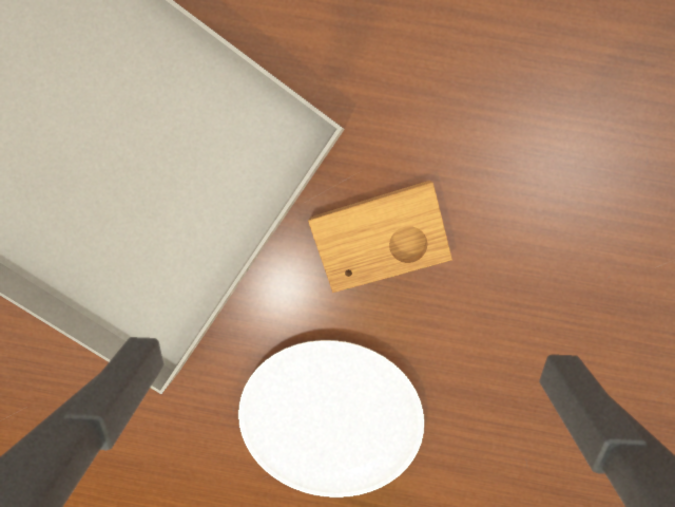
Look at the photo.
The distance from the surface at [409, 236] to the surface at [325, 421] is 15.1 cm.
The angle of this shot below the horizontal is 73 deg.
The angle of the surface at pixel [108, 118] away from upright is 90 deg.
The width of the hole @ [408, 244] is 2.3 cm.
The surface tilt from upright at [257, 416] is 66 deg.
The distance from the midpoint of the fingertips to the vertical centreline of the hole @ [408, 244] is 3.1 cm.
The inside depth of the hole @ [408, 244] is 0.8 cm.
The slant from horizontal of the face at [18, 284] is 90 deg.
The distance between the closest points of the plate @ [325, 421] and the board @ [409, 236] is 3.4 cm.
